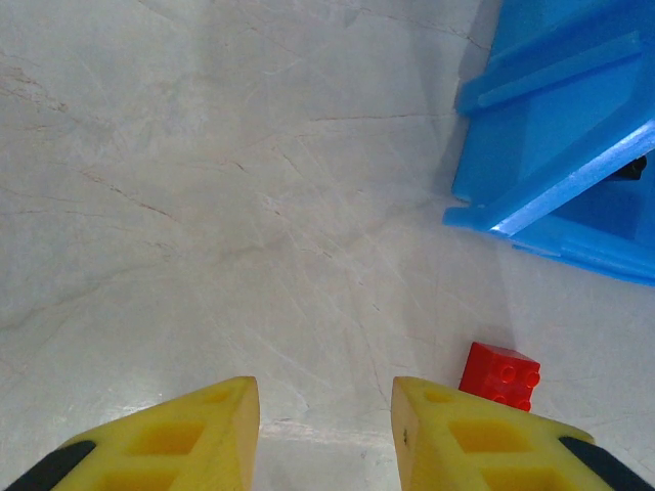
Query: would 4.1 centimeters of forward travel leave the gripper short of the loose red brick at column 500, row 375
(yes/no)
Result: Yes.
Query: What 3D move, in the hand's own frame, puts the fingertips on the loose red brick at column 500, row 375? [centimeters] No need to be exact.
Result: The gripper should go 9 centimeters right, 8 centimeters down and 9 centimeters forward.
